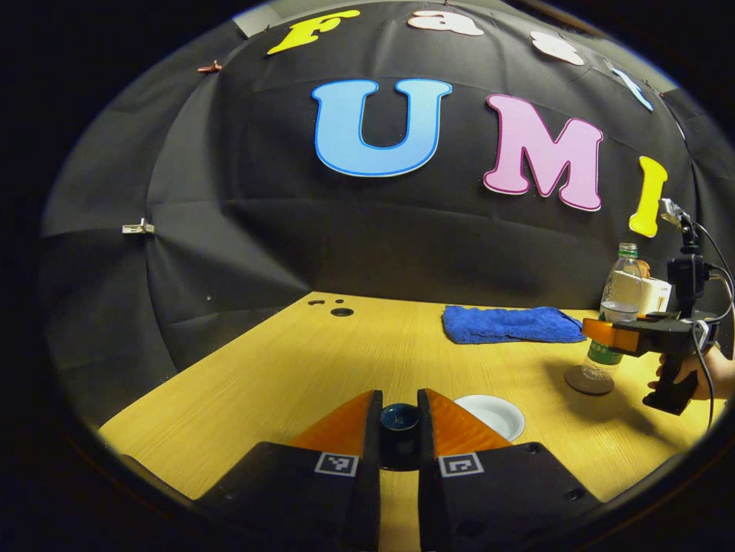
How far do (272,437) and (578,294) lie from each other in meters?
0.794

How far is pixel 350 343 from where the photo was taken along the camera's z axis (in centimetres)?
42.9

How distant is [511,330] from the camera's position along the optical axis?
0.419 meters

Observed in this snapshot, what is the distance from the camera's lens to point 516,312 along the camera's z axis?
0.490m

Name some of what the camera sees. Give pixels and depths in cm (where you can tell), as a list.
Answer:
- black cloth wall (271, 231): 62.2 cm
- small reddish clip (210, 68)
- light wooden table (332, 359): 36.9 cm
- pale clip (138, 227)

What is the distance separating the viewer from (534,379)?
0.272m

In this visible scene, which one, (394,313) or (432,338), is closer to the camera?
(432,338)

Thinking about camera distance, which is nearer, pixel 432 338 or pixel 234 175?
pixel 432 338

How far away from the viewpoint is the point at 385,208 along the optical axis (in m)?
0.545

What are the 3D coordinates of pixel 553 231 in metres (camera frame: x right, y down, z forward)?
(0.456, -0.130, 0.472)

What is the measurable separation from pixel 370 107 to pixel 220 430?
705 mm

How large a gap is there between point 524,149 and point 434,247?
14.19 inches

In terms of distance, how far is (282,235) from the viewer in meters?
0.621

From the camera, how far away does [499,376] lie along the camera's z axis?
0.299 m

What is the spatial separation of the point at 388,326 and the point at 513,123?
615 millimetres

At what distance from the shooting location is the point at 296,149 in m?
0.517

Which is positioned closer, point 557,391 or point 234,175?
point 557,391

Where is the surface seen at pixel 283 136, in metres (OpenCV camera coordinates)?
(-0.224, -0.402, 0.506)
